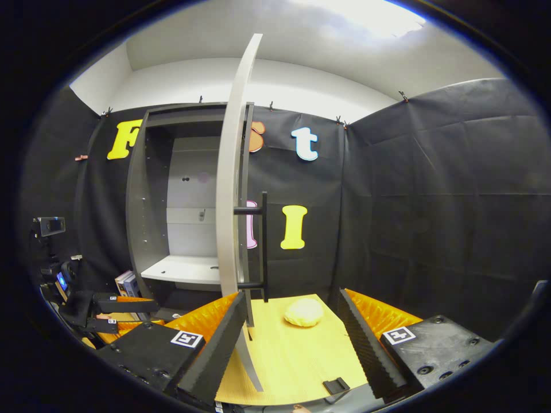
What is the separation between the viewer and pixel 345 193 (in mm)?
1118

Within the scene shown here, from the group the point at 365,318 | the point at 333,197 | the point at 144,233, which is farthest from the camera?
the point at 333,197

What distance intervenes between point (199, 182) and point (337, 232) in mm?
880

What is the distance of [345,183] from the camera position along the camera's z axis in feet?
3.697

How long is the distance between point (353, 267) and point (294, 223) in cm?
48.7

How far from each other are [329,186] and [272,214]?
41.6 cm

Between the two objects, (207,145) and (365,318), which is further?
(207,145)

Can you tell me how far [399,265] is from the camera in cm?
72.0

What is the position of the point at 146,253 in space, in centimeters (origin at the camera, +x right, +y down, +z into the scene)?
(-46.4, 18.4, 51.8)

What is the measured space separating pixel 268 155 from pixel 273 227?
0.473 m

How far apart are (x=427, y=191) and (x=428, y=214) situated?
0.406ft

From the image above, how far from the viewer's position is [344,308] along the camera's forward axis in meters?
0.112

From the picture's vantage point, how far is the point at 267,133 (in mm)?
1036

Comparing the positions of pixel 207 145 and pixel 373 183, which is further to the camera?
pixel 373 183

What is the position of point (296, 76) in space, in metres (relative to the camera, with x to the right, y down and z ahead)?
(0.150, -1.311, 1.228)

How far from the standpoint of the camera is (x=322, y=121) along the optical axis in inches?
44.63

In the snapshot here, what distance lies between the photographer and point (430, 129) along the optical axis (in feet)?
1.900

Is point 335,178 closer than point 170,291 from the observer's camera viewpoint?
No

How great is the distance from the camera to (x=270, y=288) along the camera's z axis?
3.378ft

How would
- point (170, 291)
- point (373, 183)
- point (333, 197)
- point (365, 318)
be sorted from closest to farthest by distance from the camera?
point (365, 318) < point (170, 291) < point (373, 183) < point (333, 197)

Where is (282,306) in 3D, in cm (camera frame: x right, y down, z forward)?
(2.2, 54.2, 76.4)

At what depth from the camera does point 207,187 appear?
765 mm

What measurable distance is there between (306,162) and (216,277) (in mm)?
882
